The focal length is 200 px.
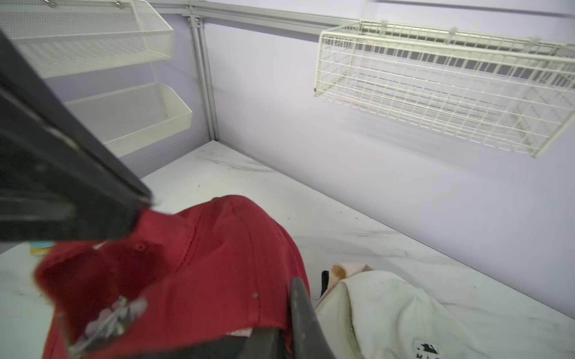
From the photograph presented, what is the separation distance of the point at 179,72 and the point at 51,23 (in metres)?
0.273

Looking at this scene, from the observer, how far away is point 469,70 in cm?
31.8

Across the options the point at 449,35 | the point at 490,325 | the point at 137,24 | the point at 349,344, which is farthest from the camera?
the point at 137,24

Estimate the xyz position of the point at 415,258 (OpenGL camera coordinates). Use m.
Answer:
(0.305, -0.179, -0.465)

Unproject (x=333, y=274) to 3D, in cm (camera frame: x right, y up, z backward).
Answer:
(7.4, -13.8, -29.9)

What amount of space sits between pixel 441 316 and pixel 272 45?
0.593 meters

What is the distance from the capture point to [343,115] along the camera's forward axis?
18.96 inches

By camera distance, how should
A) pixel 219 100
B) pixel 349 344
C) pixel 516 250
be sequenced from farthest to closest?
pixel 219 100 → pixel 516 250 → pixel 349 344

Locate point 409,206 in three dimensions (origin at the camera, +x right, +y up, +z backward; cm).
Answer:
(30.6, -7.1, -48.9)

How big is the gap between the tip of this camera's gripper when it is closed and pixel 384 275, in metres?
0.294

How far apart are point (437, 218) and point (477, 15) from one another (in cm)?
36.4

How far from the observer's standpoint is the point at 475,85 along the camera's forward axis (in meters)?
0.323

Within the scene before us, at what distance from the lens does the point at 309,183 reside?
0.644 m

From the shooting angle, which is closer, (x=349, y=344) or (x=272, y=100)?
(x=349, y=344)

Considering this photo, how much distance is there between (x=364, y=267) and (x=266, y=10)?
0.535 meters

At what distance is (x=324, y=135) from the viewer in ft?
1.758

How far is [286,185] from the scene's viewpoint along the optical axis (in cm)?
61.8

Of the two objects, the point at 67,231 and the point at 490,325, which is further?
the point at 490,325

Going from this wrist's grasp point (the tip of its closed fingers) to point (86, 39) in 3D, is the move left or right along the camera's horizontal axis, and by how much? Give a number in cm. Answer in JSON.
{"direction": "left", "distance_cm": 32.0}

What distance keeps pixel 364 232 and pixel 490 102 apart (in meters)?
0.332

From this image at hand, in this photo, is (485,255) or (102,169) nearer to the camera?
(102,169)

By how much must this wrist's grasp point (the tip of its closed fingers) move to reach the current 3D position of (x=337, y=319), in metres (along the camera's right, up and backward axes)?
(0.072, -0.134, -0.180)

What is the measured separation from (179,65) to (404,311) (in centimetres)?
77.8

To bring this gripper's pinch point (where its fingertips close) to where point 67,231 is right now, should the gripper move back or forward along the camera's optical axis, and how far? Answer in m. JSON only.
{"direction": "back", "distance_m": 0.036}

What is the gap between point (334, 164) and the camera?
1.831ft

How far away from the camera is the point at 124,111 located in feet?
1.687

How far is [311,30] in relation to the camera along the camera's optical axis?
0.414 meters
